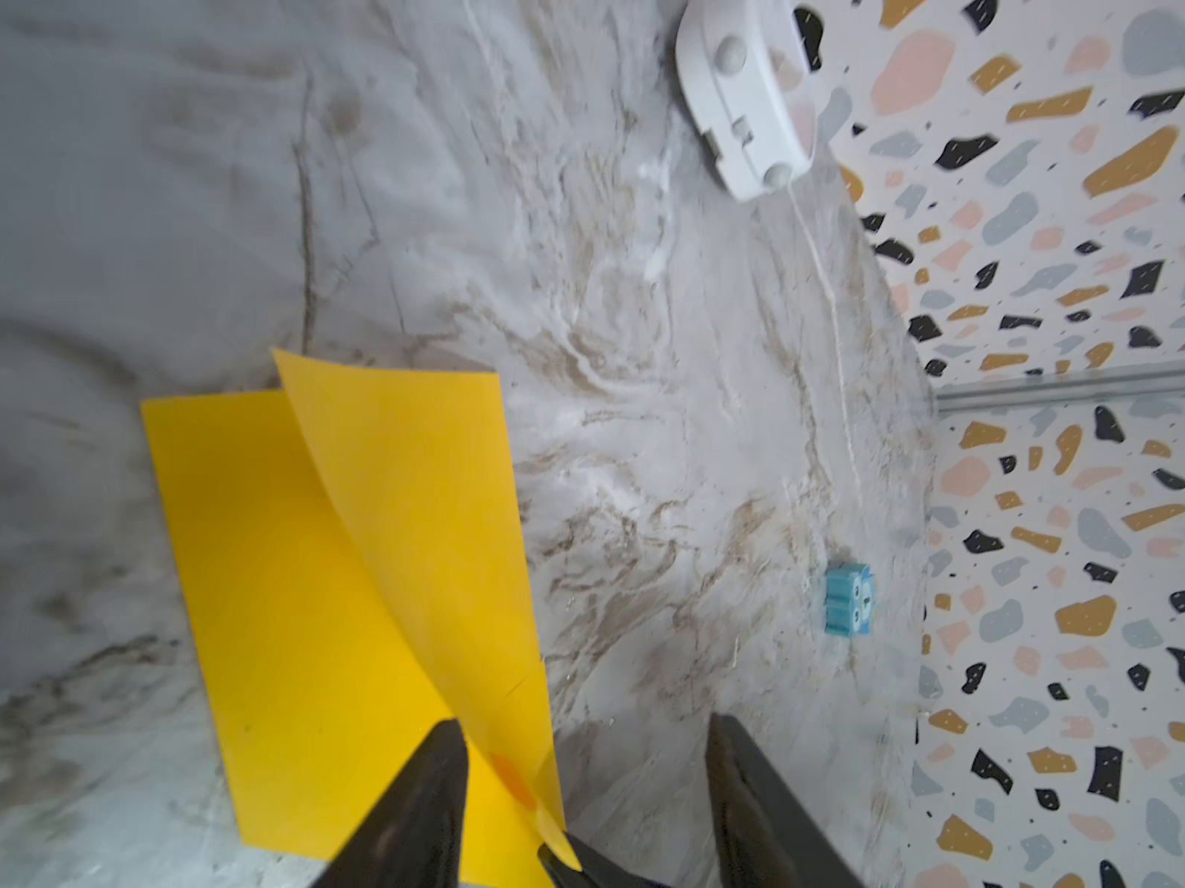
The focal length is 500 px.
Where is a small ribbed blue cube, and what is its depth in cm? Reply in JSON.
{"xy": [849, 581], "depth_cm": 39.6}
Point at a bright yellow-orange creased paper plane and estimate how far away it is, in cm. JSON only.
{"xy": [315, 676], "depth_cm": 13.1}
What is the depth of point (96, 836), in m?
0.106
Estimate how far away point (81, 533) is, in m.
0.106
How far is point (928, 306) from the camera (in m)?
0.613
